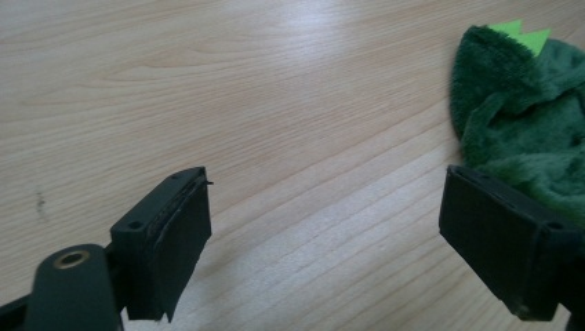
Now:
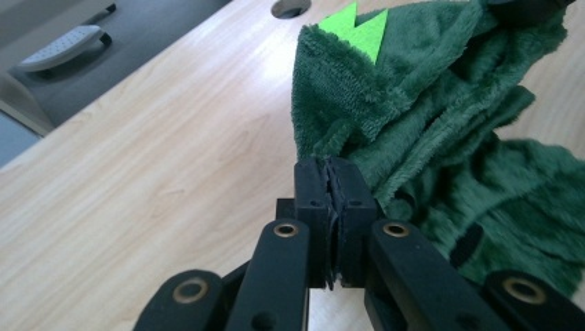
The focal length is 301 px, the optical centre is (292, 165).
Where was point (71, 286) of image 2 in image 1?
[89, 23]
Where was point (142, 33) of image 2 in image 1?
out of view
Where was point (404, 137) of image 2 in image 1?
moved
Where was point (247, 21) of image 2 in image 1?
out of view
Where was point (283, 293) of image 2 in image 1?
on the gripper
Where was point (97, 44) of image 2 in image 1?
out of view
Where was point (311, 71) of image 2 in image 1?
moved
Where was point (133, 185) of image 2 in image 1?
out of view
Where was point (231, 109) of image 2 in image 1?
out of view
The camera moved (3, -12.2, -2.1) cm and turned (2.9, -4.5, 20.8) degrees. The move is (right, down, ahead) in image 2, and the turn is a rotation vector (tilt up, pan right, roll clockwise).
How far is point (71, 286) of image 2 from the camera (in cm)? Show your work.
Same point in image 1: (89, 23)
Lens distortion: small
With the camera's turn undone = (89, 23) rotated by (-2.9, 4.5, -20.8) degrees = (93, 119)
Shift in y = 119 − 286 = -167 px
Pixels from centre = 119 − 165 = -46 px
Depth = (focal length × move down − pixels from centre × move ahead) ÷ shift = (301 × (-12.2) − (-46) × (-2.1)) ÷ (-167) = (-3672.2 − 96.6) ÷ (-167) = -3768.8 ÷ (-167) = 22.6 cm
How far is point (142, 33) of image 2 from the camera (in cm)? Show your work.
Same point in image 1: out of view, so can't triangulate
Depth ≈ 146.4 cm
